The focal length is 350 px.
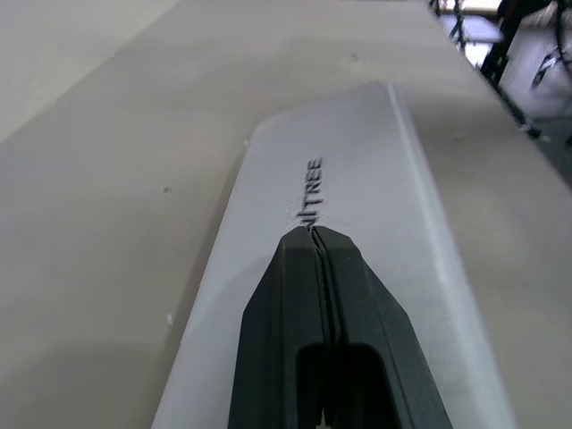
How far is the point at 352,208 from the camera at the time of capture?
116 millimetres

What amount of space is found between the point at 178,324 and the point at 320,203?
0.212 ft

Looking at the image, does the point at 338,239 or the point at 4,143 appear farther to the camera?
the point at 4,143

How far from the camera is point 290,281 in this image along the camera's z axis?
0.07 metres

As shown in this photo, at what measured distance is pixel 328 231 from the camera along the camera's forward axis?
86 mm

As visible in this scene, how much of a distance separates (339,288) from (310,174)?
0.07m

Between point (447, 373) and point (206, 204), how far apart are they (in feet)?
0.41

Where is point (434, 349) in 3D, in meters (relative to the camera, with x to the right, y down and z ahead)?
(0.035, 0.031, 0.082)

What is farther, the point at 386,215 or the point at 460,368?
the point at 386,215

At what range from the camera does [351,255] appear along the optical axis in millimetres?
74

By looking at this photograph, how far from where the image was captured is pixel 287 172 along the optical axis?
138 millimetres

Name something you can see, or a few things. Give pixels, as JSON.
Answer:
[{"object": "lid", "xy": [357, 161]}]

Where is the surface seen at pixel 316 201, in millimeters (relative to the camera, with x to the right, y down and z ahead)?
(11, -5, 121)

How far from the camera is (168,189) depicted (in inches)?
6.99

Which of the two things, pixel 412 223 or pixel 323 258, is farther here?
pixel 412 223

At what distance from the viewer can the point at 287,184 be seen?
133 millimetres

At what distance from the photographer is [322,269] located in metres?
0.07
